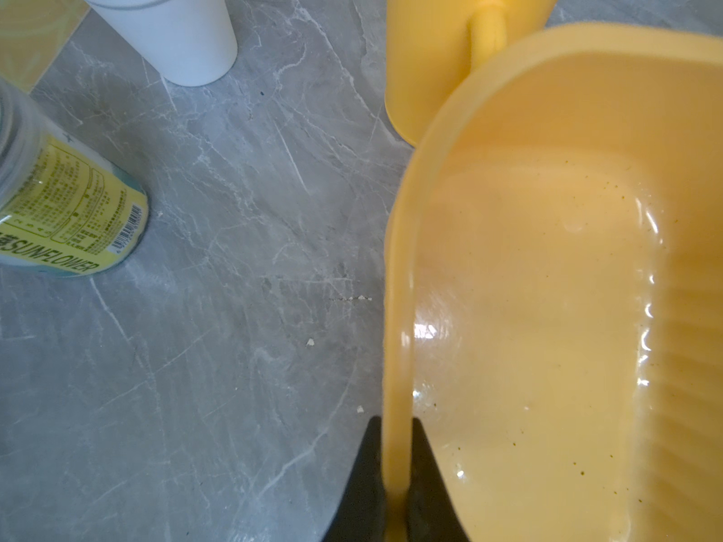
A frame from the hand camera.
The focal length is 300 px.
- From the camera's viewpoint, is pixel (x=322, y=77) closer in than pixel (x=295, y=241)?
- no
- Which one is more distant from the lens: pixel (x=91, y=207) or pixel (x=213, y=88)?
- pixel (x=213, y=88)
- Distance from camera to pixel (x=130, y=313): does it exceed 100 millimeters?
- yes
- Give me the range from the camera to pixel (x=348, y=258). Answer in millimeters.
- around 206 millimeters
